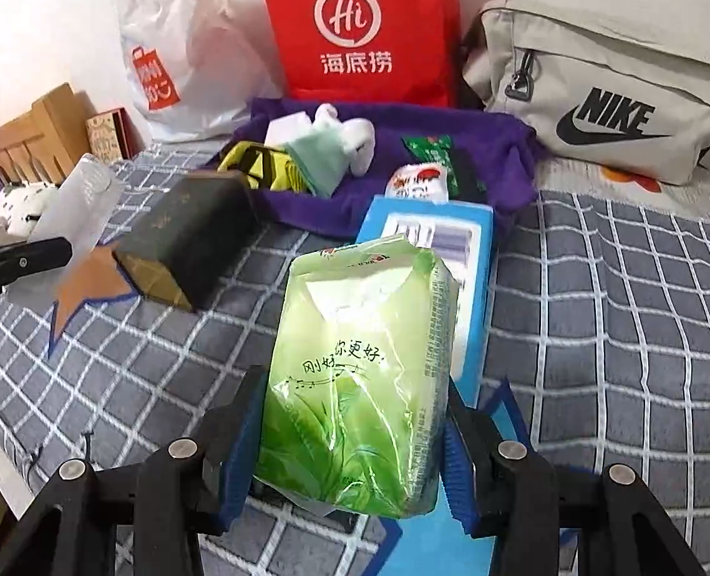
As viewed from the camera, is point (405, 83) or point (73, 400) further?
point (405, 83)

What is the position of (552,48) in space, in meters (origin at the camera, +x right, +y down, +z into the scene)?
(0.216, -0.257, 0.316)

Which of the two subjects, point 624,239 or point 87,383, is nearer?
point 87,383

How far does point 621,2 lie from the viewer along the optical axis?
30.8 cm

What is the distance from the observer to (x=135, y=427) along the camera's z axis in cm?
23.4

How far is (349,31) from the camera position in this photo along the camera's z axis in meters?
0.389

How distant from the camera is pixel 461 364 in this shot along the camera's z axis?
0.182m

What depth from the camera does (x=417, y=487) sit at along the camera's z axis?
85 mm

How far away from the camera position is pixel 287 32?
416 millimetres

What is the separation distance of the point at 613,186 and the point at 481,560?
0.390m

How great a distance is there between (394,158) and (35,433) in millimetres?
452

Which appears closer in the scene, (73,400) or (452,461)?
(452,461)

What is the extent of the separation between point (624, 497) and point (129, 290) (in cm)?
39.3

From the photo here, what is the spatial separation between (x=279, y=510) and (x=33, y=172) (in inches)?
59.37

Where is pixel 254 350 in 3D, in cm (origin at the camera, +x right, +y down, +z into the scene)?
(-7.3, 4.6, 27.1)

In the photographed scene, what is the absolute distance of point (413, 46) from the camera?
1.244 ft

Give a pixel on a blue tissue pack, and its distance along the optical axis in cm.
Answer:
[471, 240], 23.3 cm

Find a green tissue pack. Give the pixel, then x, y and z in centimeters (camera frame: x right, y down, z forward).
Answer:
[359, 353], at (0.1, 1.7, 10.1)

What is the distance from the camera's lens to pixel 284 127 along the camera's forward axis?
0.435 m
